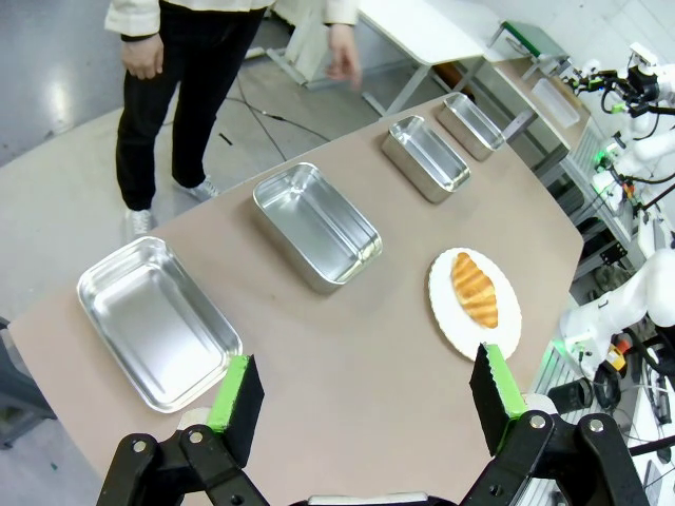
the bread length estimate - 14.8 cm
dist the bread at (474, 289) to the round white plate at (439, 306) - 7.6 cm
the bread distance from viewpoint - 64.4 cm
